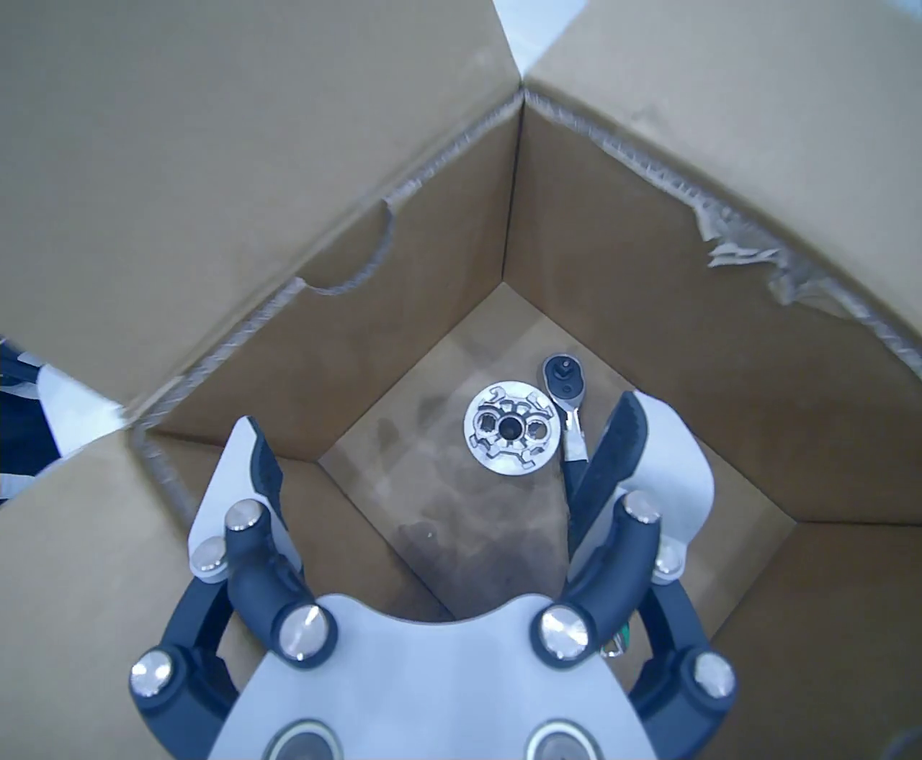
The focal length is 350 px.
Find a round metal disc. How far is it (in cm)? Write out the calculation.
Position in the image: (510, 420)
Edge pixels: (464, 428), (560, 428)
Span in the image = 560 − 464 = 96 px
True span ≈ 6.0 cm
Depth = focal length × true span / span in the image = 350 × 6.0 / 96 = 21.9 cm
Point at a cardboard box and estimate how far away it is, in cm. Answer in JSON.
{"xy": [318, 220], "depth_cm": 13.8}
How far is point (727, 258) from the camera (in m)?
0.14
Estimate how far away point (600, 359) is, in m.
0.27
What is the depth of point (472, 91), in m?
0.14
